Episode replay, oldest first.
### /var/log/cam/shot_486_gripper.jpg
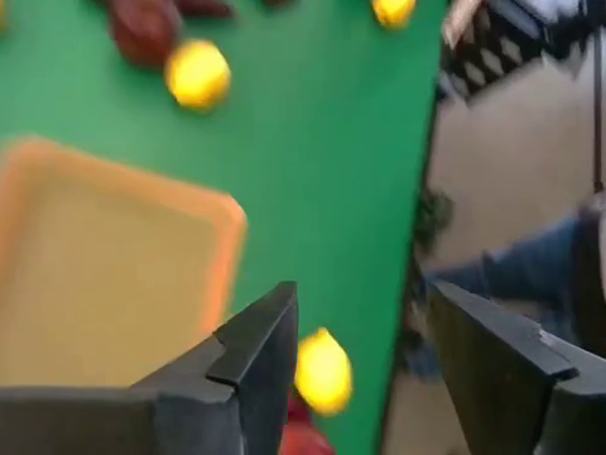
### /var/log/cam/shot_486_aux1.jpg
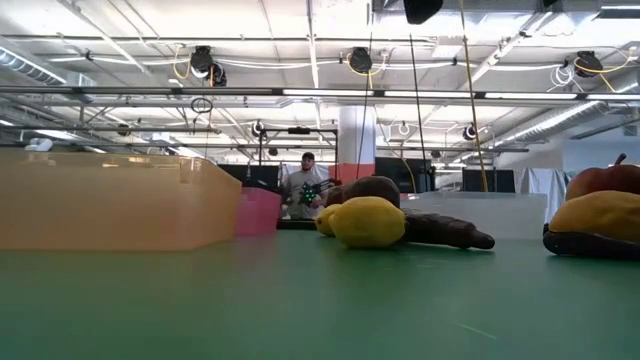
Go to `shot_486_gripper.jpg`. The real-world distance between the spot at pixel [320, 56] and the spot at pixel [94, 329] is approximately 40.0 centimeters.
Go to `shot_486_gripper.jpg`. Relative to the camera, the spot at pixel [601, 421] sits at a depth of 4.6 centimeters.
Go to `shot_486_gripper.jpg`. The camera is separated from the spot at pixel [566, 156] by 206.7 centimeters.
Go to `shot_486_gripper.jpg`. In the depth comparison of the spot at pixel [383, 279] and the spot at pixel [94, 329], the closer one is the spot at pixel [94, 329].
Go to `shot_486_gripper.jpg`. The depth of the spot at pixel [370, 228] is 49.9 centimeters.
